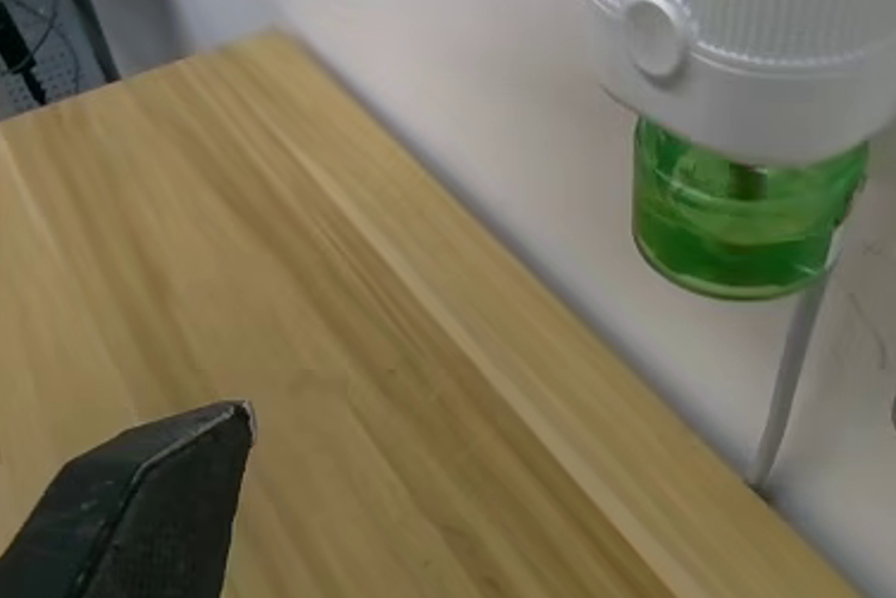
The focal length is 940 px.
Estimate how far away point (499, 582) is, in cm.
35.5
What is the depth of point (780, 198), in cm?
17.0
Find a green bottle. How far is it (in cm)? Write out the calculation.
Location: (720, 258)
Endpoints: (635, 203), (839, 228)
Apparent size = √((839 - 635)² + (228 - 203)²) = 206 px
Physical size ≈ 4.1 cm
Distance from the camera = focal length × physical size / apparent size = 940 × 4.1 / 206 = 18.7 cm
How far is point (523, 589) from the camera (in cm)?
35.2
